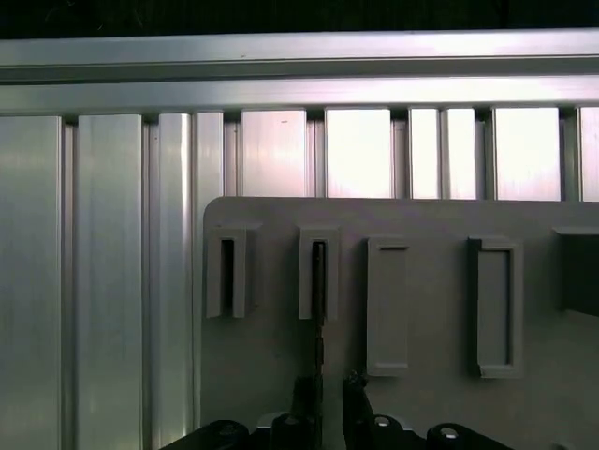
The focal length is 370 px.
In this picture, how far from the camera is the ram near (318, 310), in meters?
0.147

What is the distance between the camera and the point at (544, 68), in meters?
0.173

Is the point at (202, 301) more distant from the camera than 0.4 m?
No

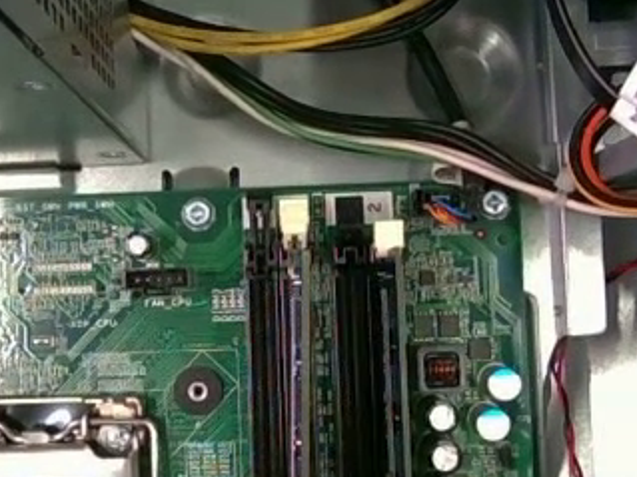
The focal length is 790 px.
In this picture, how far from the camera is the point at (616, 434), in meters?
0.208

What is the distance between the camera and the point at (266, 104), in meters?
0.190

Is the point at (412, 146) more distant from the camera than 0.3 m?
No

